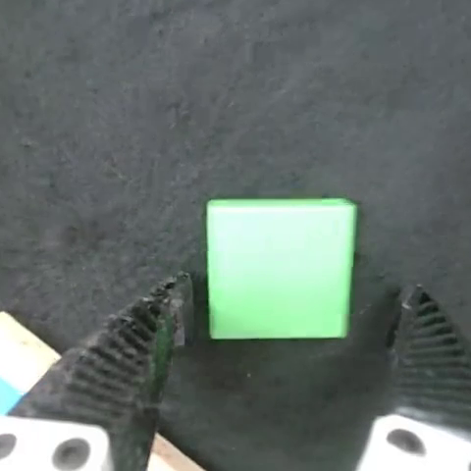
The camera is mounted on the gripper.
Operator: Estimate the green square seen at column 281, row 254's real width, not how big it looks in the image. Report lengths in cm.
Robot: I'd estimate 3.6 cm.
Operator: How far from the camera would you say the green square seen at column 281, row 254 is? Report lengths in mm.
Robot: Approximately 111 mm.
